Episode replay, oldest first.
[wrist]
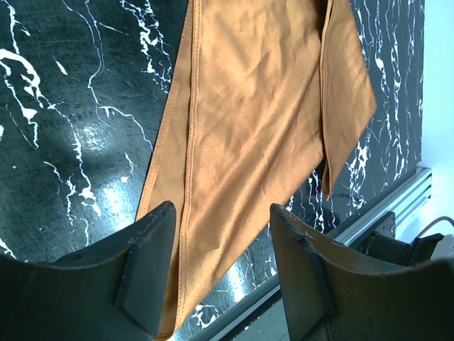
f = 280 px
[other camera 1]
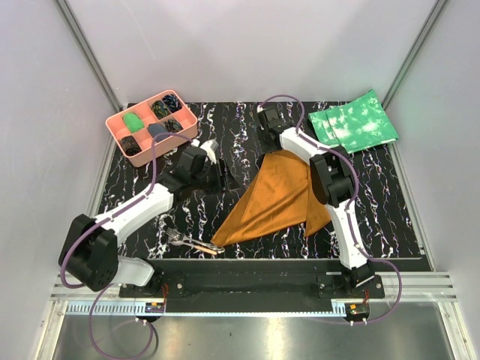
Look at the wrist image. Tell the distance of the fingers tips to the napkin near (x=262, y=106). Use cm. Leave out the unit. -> 19.8
